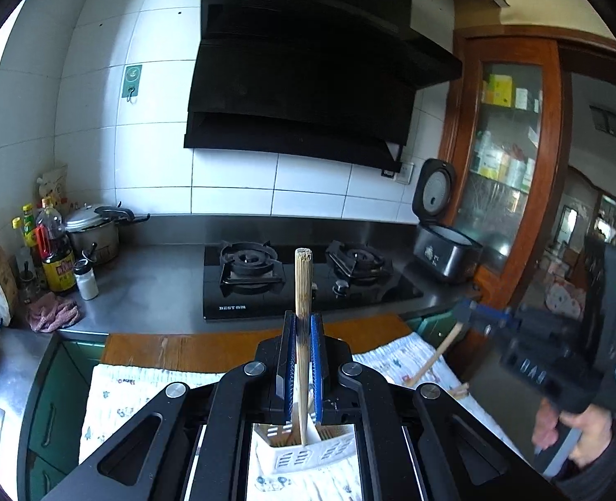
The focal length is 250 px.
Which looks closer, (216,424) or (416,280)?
(216,424)

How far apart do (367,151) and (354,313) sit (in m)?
0.667

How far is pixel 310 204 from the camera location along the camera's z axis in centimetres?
108.4

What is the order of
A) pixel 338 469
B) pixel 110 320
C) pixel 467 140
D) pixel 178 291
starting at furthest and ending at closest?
pixel 467 140, pixel 178 291, pixel 110 320, pixel 338 469

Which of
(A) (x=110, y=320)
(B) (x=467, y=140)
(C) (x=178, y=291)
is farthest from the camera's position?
(B) (x=467, y=140)

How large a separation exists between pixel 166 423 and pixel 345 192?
3.697 ft

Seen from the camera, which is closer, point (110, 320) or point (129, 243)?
point (110, 320)

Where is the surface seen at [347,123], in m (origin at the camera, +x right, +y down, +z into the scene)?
(0.154, -0.485, 0.880)

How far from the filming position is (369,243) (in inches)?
48.83

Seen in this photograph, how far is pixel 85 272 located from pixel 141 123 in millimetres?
563

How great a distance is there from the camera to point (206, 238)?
3.150 ft

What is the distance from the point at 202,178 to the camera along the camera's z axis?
0.885 m

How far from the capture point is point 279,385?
0.238 feet

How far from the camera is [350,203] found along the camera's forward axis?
1147mm

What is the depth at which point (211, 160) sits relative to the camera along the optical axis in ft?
2.845

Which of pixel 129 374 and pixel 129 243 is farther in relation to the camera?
pixel 129 243

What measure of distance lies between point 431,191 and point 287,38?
881 mm

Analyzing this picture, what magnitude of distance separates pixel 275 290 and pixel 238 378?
70.5 cm

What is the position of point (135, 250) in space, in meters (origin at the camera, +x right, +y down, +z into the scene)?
(-0.663, -0.001, 0.819)

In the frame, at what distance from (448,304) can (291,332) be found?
944 mm

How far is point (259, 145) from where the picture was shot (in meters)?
0.849

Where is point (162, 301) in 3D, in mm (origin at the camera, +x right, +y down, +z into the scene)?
(-402, 140, 611)

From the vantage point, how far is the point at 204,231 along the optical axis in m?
0.947
